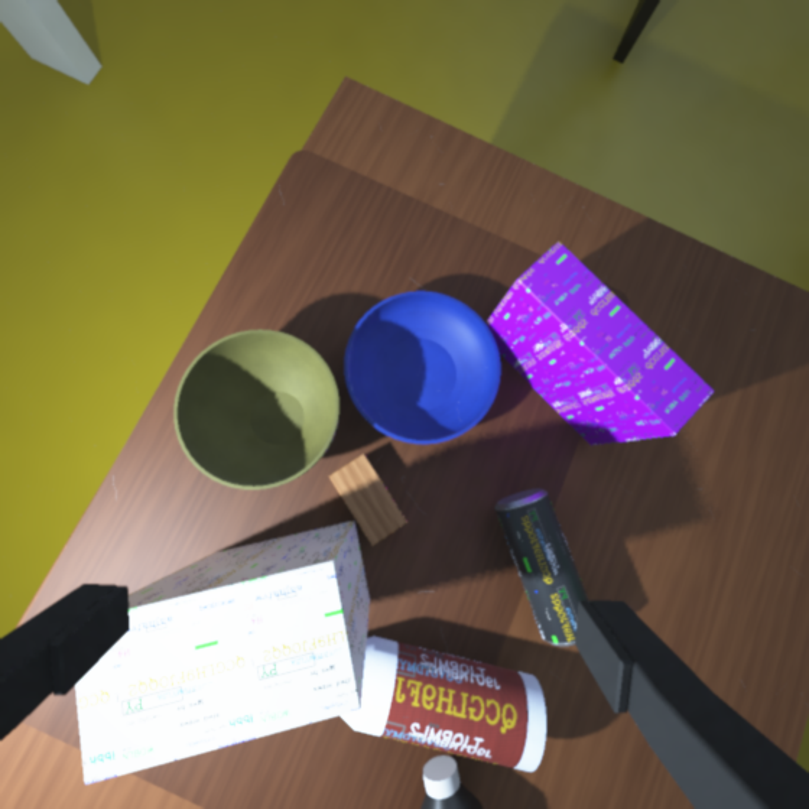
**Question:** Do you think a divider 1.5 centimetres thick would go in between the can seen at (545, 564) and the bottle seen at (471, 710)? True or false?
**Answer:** true

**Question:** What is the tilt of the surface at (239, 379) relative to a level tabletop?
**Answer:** 50 degrees

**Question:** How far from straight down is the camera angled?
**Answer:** 10 degrees

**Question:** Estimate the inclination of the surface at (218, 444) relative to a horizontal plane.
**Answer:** 57 degrees

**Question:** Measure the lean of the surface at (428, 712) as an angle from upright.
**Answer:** 85 degrees

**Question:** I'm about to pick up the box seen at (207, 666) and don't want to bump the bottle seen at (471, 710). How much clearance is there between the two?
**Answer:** 1.3 centimetres

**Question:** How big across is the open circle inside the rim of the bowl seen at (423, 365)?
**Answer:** 14.9 centimetres

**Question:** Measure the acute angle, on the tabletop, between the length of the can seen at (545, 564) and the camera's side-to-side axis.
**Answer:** 71 degrees

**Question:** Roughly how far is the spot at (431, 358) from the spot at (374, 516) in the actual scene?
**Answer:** 17.5 centimetres

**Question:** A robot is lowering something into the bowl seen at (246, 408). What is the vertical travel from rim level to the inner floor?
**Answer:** 7.2 centimetres

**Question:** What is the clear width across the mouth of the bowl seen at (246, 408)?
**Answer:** 13.5 centimetres

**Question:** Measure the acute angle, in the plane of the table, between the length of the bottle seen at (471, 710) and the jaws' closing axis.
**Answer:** 12 degrees

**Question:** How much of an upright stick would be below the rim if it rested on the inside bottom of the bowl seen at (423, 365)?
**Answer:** 3.7 centimetres

